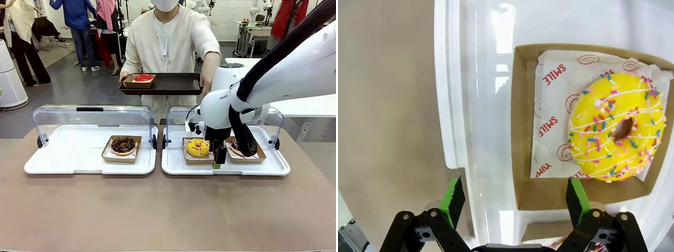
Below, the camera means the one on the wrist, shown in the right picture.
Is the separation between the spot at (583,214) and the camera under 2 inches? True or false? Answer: false
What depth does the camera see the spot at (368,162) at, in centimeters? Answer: 19.5 centimeters
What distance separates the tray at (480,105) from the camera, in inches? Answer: 6.1 inches
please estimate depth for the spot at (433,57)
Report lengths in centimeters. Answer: 15.1 centimeters
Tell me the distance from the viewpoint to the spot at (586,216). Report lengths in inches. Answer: 3.7 inches
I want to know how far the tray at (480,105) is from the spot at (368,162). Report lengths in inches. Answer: 6.7 inches
